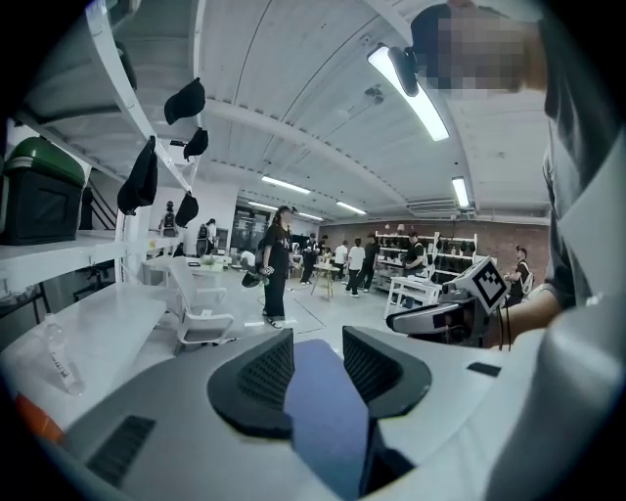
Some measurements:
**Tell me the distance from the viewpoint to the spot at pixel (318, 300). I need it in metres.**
3.029

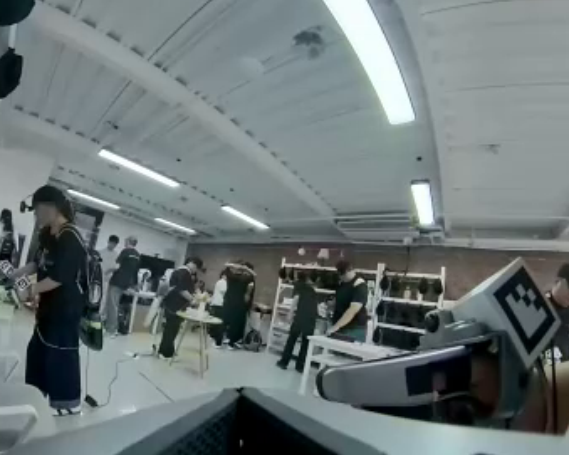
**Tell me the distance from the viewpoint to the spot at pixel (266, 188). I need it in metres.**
4.149

